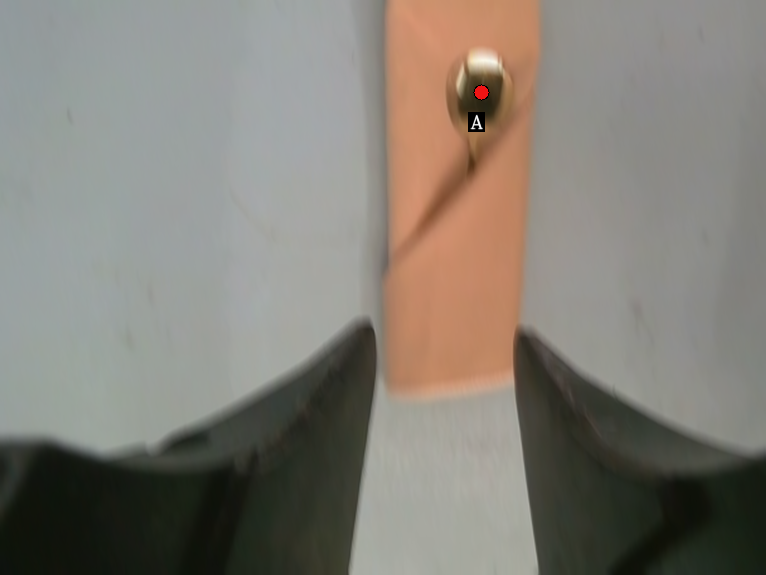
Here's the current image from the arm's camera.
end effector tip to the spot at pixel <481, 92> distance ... 21.3 centimetres
